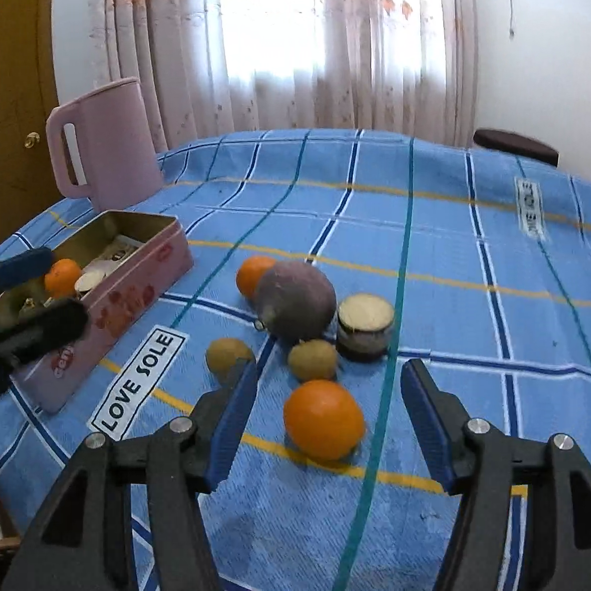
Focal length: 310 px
Is the big purple fruit seen at <296, 301> to the left or right of the orange seen at <62, 277> in the image?

Right

in the photo, does the pink jug have to go down or up to get to the pink tin box seen at <123, 291>?

Down

For a robot that picked up the big purple fruit seen at <296, 301>, which way would it carry it to reach the pink tin box seen at <123, 291>, left or right in the frame?

Left

To bring the big purple fruit seen at <296, 301> to the pink jug, should the robot move it toward the left or the right side of the image?

Left

Which way does the pink tin box seen at <123, 291> need to move relative to the camera to reach the pink jug, farther or closer?

Farther

Image-space vertical direction of the pink jug relative to the orange seen at <62, 277>: up or down?

Up

Considering the gripper fingers open to 2.4 centimeters, is the big purple fruit seen at <296, 301> too wide to fit between them? Reply YES or NO.

YES

In the image, should the big purple fruit seen at <296, 301> move up or down to reach the pink jug?

Up

